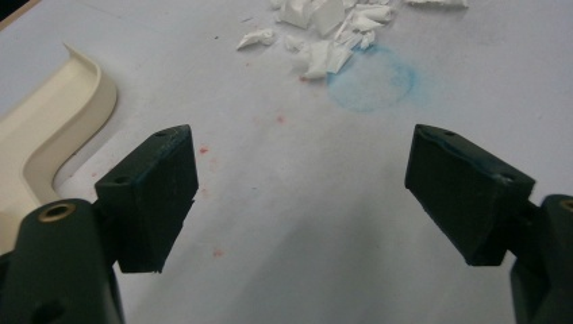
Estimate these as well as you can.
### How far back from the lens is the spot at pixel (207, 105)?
178 mm.

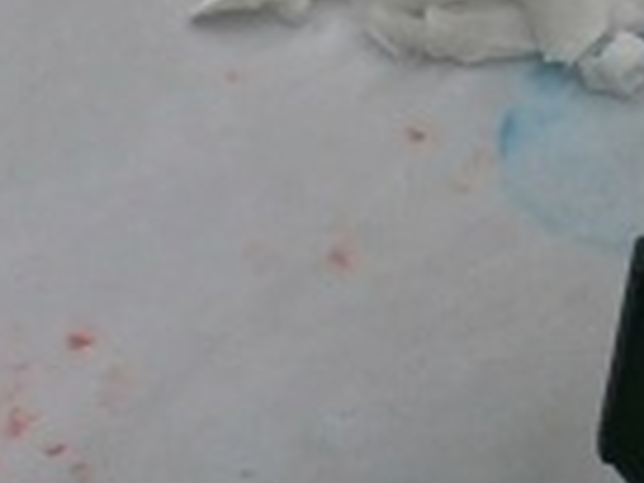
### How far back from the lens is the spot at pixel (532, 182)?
178 mm.

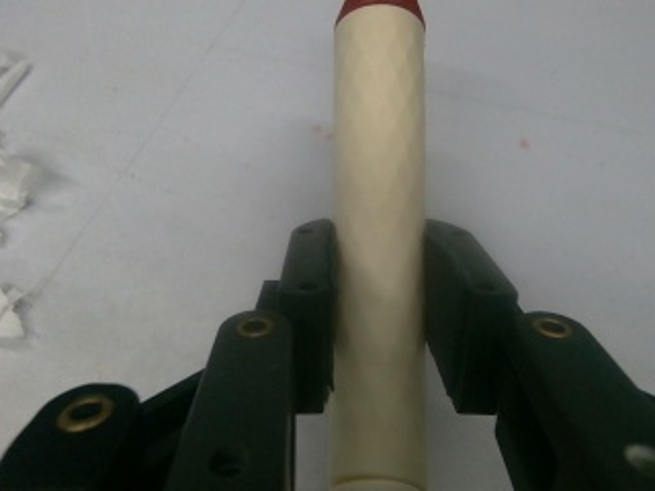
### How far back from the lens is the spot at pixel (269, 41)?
195 mm.

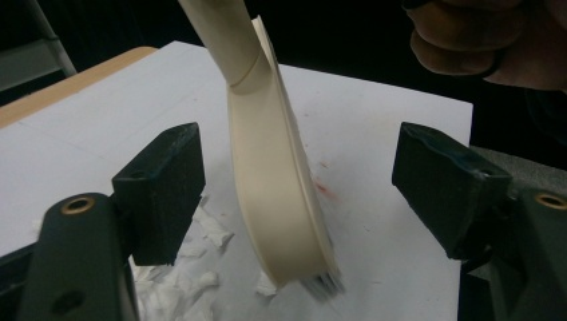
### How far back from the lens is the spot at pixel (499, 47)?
140 mm.

